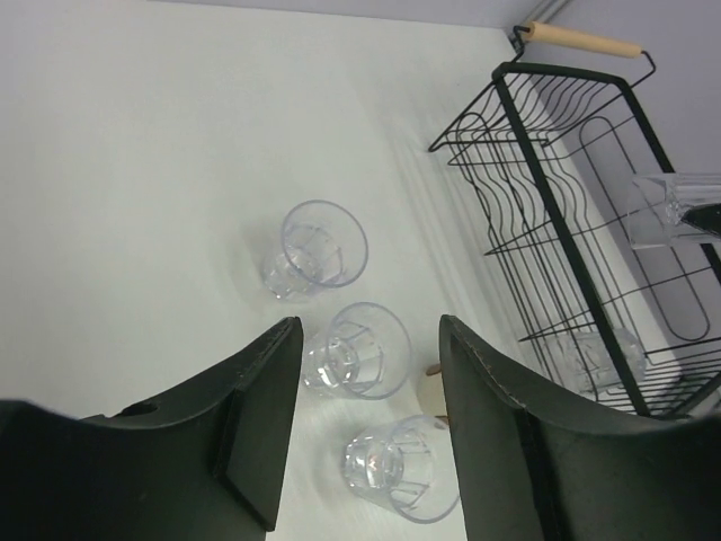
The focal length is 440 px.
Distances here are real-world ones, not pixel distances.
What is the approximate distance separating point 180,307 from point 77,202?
0.422ft

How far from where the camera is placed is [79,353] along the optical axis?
0.349 meters

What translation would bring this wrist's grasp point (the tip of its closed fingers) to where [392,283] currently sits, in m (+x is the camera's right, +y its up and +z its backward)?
(0.030, 0.005, -0.366)

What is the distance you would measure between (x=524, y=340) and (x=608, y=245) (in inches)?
11.91

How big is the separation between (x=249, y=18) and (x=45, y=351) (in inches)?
17.54

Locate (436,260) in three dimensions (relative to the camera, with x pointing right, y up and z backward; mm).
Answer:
(89, 13, -560)

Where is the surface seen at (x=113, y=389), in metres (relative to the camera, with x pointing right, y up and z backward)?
(-0.204, -0.095, -0.352)

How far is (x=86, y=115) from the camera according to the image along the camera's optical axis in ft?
1.360

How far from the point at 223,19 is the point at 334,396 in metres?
0.461

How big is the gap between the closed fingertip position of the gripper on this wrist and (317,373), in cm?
29.6

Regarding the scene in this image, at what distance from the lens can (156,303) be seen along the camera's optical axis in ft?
1.274

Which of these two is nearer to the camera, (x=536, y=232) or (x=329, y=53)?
(x=329, y=53)

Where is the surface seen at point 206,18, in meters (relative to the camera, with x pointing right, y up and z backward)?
(-0.190, 0.301, -0.519)

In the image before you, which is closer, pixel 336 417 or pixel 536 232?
pixel 336 417

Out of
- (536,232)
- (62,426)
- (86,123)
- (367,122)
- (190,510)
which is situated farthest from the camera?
(536,232)

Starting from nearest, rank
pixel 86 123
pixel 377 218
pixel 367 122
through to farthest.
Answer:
pixel 86 123, pixel 377 218, pixel 367 122

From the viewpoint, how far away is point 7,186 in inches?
14.35

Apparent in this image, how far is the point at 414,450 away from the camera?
1.397 feet

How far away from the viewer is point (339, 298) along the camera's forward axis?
18.78 inches

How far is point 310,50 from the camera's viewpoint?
1.900 feet

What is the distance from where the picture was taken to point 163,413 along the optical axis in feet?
0.230

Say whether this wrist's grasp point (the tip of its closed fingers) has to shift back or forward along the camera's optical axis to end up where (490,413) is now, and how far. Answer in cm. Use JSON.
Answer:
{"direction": "back", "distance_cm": 6.6}

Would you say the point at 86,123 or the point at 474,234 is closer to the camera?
the point at 86,123

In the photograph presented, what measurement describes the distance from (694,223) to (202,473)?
501mm

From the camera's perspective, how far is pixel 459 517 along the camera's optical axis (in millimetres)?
457

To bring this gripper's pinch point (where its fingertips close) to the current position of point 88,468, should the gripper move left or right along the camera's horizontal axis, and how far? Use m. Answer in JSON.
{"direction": "left", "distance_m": 0.030}

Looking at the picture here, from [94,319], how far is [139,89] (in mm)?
243
